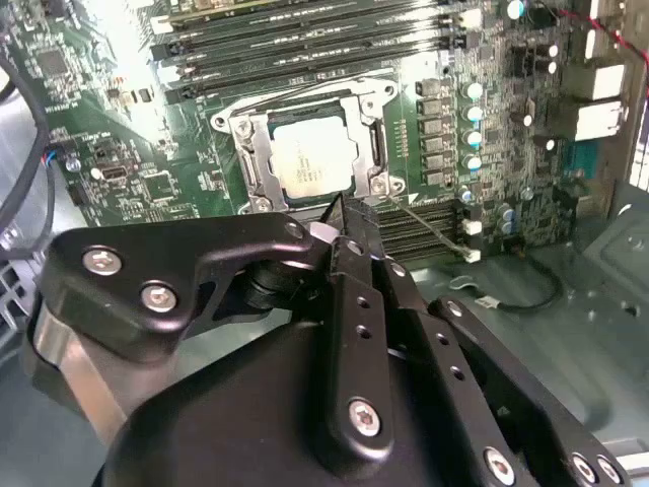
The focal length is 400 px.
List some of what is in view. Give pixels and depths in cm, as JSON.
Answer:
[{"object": "cpu", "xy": [310, 160], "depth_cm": 22.8}]

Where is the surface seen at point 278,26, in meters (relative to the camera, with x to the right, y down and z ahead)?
(-0.022, -0.107, 0.201)

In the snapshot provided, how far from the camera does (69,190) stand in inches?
9.08

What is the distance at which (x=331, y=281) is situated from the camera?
10.4 cm

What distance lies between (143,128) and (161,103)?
1.8 centimetres

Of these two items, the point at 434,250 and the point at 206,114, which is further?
the point at 434,250

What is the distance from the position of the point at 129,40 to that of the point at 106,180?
0.079 metres

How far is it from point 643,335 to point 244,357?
196mm

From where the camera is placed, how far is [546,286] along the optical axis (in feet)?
0.783

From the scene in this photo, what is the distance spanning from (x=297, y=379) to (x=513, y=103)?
0.713 feet

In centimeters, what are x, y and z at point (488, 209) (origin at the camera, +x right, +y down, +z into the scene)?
(10.7, -2.0, 26.0)

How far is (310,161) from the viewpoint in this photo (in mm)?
228

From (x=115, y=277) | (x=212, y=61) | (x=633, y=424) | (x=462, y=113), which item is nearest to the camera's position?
(x=115, y=277)

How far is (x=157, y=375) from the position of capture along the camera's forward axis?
0.071 metres

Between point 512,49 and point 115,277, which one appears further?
point 512,49

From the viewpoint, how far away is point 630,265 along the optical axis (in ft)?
0.641

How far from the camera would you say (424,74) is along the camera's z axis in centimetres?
21.8

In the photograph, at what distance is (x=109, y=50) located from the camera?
7.98 inches
